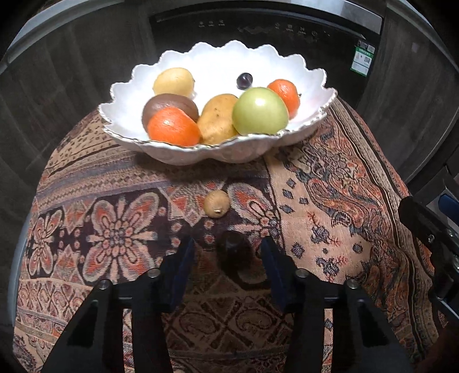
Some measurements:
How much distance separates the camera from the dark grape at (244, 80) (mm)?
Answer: 226 millimetres
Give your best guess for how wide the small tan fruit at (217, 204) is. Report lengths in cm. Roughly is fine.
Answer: 2 centimetres
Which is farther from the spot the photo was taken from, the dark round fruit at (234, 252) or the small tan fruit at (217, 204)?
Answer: the small tan fruit
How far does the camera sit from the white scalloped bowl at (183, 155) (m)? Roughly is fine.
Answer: 0.12 metres
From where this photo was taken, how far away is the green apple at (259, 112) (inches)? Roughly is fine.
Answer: 5 inches
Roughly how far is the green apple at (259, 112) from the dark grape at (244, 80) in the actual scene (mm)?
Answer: 152 millimetres
